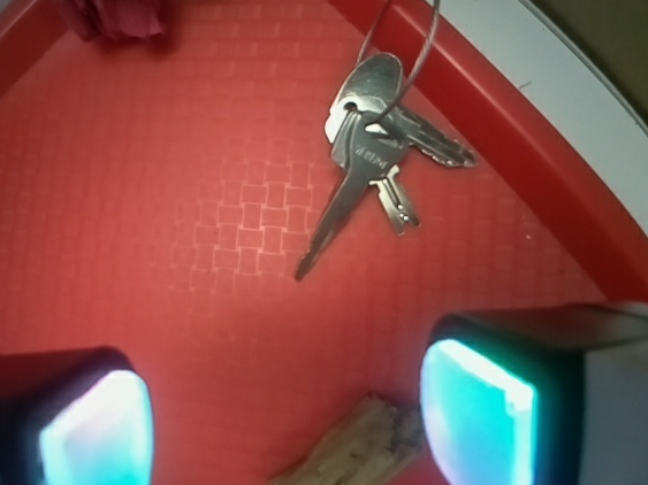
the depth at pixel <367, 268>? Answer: ~14.1 cm
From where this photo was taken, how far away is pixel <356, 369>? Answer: ~13.9 cm
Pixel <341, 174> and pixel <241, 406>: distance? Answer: ~9.4 cm
